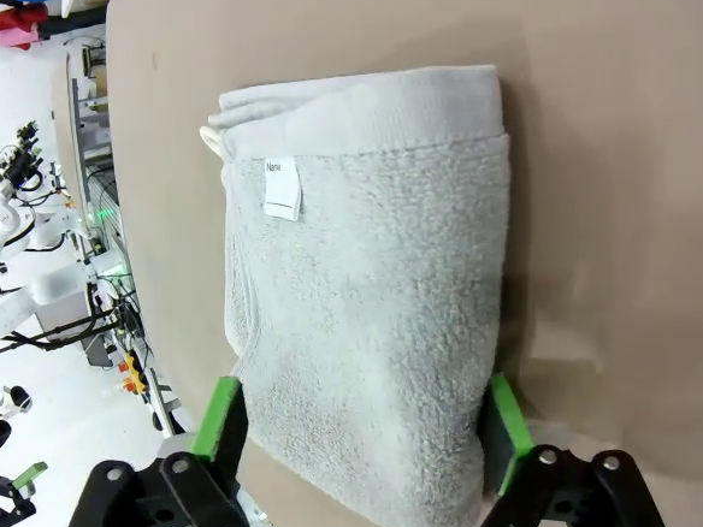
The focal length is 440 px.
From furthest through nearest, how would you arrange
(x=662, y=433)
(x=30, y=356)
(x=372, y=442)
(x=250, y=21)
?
(x=30, y=356) > (x=250, y=21) > (x=372, y=442) > (x=662, y=433)

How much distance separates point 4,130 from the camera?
10.214 feet

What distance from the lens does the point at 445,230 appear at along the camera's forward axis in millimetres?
113

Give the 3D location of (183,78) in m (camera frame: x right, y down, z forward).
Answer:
(-0.121, -0.134, 0.282)

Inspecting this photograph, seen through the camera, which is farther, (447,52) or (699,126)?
(447,52)

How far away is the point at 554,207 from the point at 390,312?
5.6 cm

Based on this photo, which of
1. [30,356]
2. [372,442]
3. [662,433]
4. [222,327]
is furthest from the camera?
[30,356]

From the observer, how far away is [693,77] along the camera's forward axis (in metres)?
0.07

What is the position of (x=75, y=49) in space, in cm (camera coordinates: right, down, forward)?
(-277.5, -216.0, 340.5)

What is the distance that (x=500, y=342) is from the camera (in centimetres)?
13.8

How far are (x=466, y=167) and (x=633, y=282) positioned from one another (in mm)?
54

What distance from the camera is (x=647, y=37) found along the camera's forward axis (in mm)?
76

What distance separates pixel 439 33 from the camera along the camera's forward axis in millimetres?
121

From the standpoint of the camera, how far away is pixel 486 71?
0.334 ft

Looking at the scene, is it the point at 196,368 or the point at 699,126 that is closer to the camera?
the point at 699,126

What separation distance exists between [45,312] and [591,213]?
2438 mm

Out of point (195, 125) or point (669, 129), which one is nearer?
point (669, 129)

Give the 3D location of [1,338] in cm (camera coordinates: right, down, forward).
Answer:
(-129.1, 27.6, 122.9)

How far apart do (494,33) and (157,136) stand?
339 mm

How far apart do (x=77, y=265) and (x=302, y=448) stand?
1.60 metres

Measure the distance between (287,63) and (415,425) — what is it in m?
0.16

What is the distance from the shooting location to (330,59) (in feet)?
0.53

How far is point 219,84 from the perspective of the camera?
0.24 m
